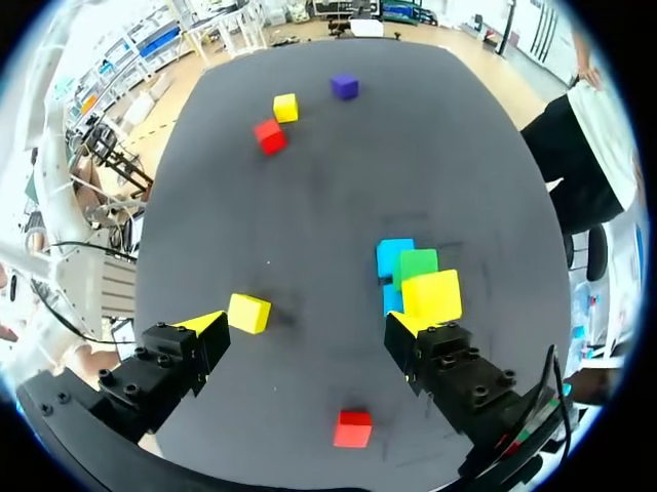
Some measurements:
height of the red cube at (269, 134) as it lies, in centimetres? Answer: 3.0
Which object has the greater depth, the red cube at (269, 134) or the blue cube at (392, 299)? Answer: red cube
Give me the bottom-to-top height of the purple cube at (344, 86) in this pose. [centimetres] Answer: 3.0
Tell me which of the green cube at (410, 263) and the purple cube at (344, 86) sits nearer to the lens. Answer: green cube
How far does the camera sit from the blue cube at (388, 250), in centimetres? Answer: 17.9
